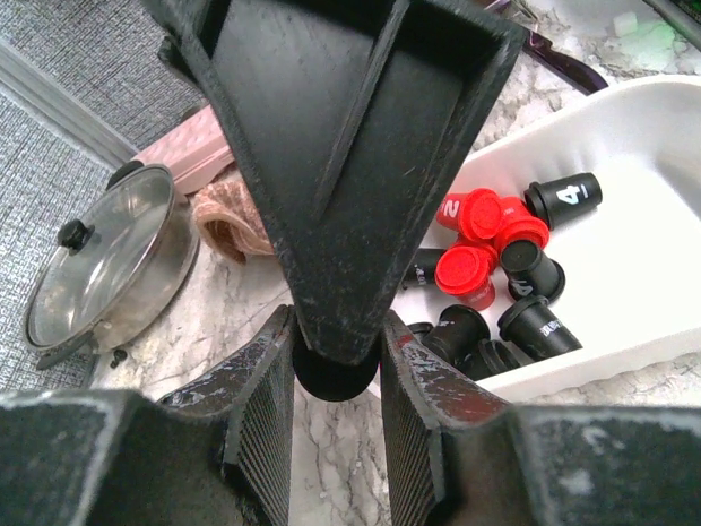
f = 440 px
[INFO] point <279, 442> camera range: 9 cm.
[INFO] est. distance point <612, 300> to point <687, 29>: 24 cm.
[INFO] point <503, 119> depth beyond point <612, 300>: 14 cm.
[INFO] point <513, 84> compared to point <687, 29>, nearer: Point <687, 29>.
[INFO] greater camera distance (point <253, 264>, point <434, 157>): Point <253, 264>.
